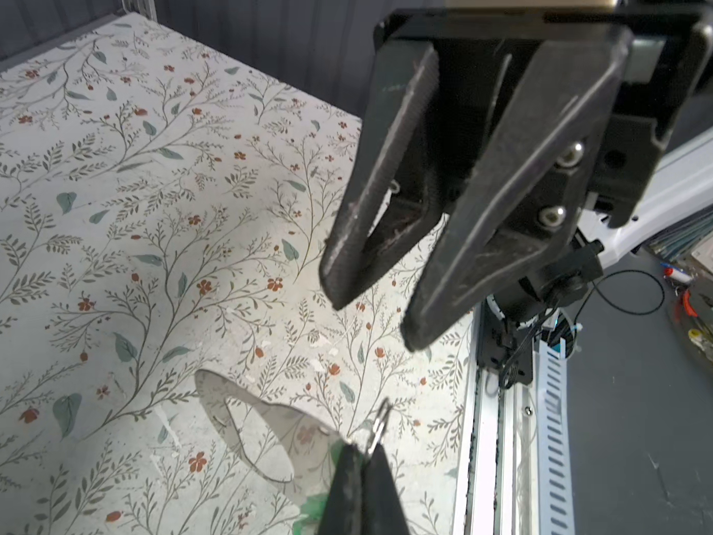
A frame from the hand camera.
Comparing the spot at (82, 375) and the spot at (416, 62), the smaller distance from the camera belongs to the spot at (416, 62).
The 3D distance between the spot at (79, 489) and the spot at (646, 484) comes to 56 cm.
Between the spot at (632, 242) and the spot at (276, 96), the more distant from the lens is the spot at (276, 96).
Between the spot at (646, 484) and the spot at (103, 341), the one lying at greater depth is the spot at (646, 484).
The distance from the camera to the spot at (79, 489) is 27 cm.
